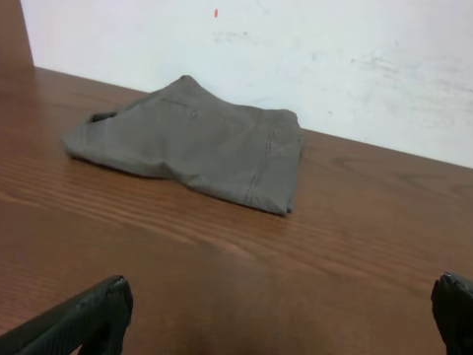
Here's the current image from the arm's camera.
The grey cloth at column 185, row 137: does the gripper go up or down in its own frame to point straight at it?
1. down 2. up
1

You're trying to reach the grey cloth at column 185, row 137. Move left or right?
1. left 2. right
1

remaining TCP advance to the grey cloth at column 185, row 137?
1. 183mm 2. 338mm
2

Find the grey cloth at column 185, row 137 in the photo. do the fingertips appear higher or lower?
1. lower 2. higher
1

